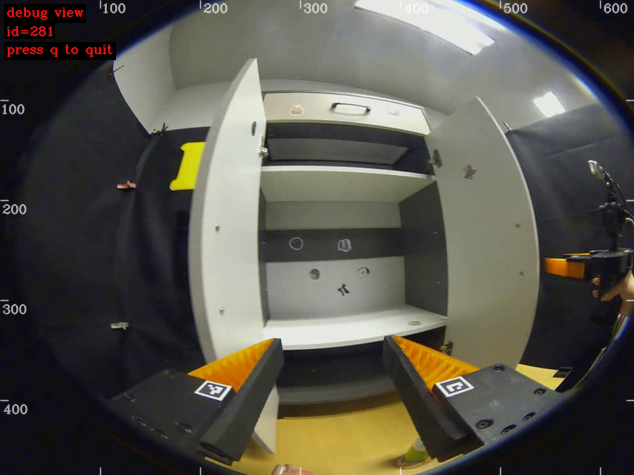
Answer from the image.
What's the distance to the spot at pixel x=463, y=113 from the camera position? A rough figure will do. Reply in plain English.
The camera is 348 mm from the spot at pixel x=463, y=113.
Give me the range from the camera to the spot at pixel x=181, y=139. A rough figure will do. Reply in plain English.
Depth: 836 mm.
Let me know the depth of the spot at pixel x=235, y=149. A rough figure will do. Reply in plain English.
262 mm, roughly.
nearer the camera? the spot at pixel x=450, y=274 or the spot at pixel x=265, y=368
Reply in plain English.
The spot at pixel x=265, y=368 sits closer.
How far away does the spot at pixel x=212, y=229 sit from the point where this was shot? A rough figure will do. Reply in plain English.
About 200 mm.
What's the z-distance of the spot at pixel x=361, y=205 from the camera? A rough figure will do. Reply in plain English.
About 766 mm from the camera.
